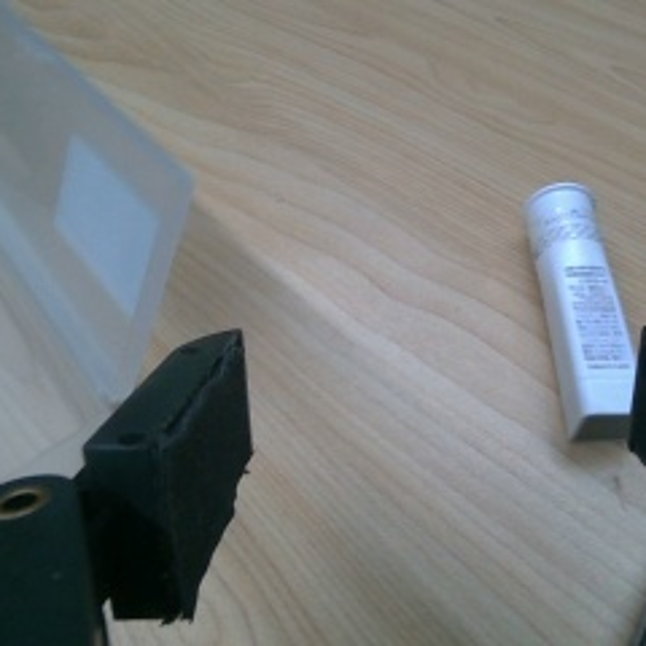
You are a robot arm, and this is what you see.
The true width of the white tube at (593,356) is 22 millimetres.
